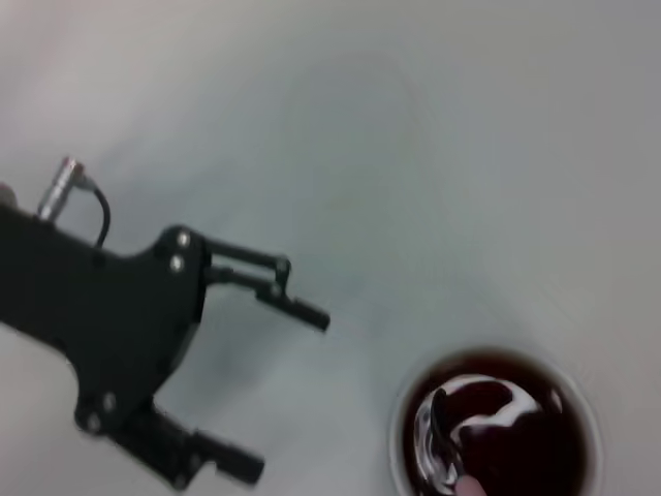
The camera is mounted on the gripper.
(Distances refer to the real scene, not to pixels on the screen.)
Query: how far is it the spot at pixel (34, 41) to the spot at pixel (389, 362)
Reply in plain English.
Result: The 3D distance between the spot at pixel (34, 41) and the spot at pixel (389, 362) comes to 34.9 centimeters.
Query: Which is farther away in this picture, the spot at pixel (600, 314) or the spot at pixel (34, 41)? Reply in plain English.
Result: Out of the spot at pixel (600, 314) and the spot at pixel (34, 41), the one further from the camera is the spot at pixel (34, 41).
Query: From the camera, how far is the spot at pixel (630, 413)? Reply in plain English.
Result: The spot at pixel (630, 413) is at a depth of 31.0 centimeters.
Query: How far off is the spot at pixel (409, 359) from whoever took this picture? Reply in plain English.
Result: The estimated depth of the spot at pixel (409, 359) from the camera is 33.9 centimeters.
